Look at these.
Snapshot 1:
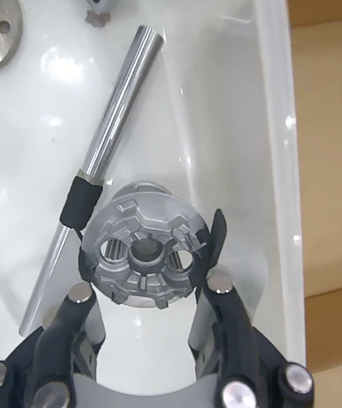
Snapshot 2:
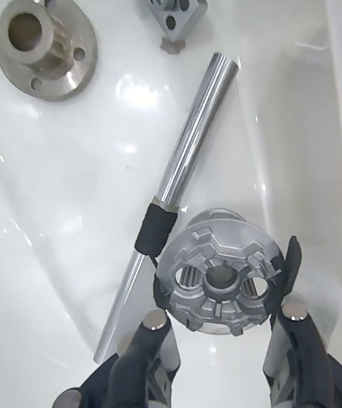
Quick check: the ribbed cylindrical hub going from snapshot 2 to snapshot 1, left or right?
left
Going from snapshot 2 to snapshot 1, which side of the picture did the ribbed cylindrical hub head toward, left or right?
left
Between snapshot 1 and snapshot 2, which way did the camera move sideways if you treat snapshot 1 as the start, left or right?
left
